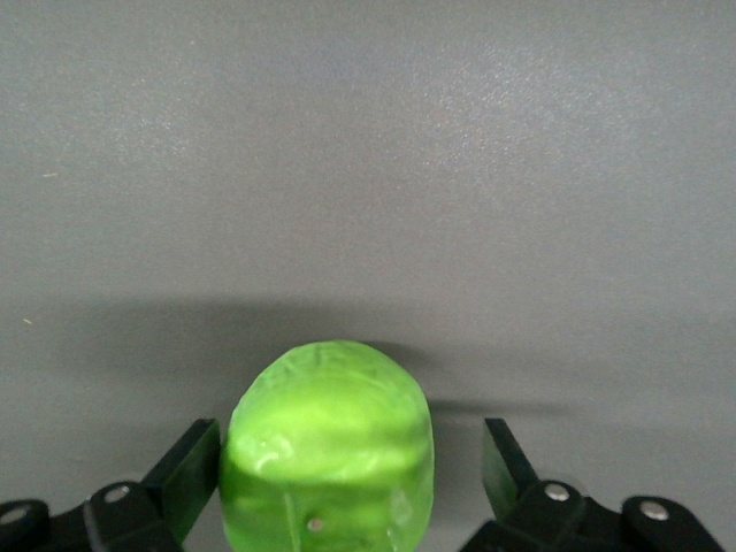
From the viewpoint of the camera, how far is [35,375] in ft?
0.610

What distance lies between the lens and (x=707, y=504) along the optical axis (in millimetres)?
186

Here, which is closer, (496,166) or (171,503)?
(171,503)

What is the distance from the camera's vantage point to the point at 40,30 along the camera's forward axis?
0.570ft

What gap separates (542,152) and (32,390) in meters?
0.232

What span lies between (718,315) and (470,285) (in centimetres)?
10.1

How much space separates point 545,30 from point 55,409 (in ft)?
0.829

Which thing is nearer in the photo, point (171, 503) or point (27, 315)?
point (171, 503)

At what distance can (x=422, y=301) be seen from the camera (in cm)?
18.0

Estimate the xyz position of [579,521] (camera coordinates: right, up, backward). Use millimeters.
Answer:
(45, -53, -95)

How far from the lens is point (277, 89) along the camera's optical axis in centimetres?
17.4

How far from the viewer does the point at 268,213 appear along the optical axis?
17.8 cm

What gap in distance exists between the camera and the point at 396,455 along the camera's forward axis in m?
0.121

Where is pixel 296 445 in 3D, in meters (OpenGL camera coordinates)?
(-0.020, -0.044, -0.117)

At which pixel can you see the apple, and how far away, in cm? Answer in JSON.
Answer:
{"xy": [331, 454], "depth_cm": 11.6}

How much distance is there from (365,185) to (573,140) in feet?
0.274

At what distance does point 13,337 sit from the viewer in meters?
0.185
